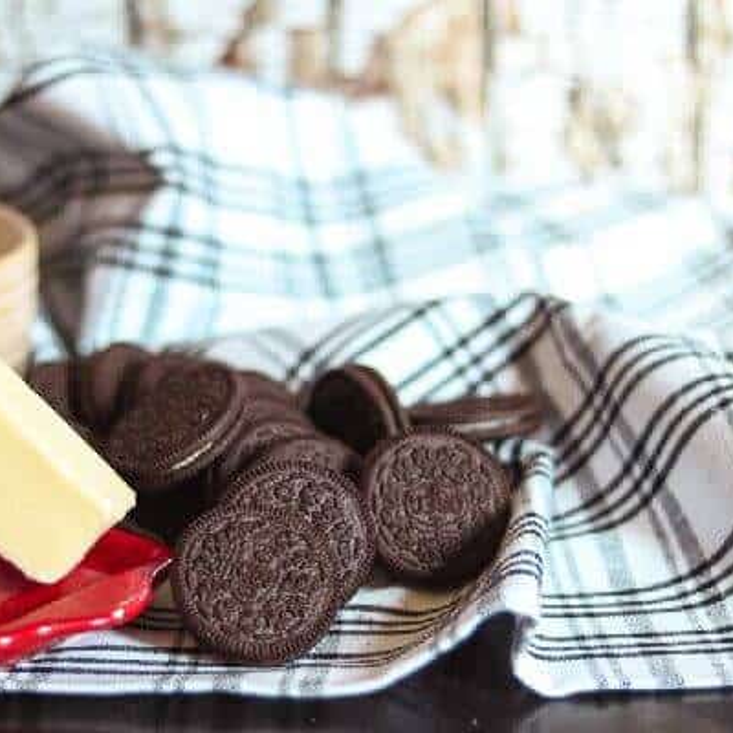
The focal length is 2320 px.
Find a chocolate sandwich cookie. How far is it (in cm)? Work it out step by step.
Pixel: (255, 585)
Endpoints: (176, 550), (332, 618)
Apparent span = √((332 − 176)² + (618 − 550)²) = 170 px
Physical span ≈ 4.5 cm
Distance = focal length × physical span ÷ apparent span = 2320 × 4.5 ÷ 170 = 61.4 cm
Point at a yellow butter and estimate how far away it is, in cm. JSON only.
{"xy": [15, 470], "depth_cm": 61.9}
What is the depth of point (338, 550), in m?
0.624
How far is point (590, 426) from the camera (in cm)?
73.7
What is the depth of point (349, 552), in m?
0.626
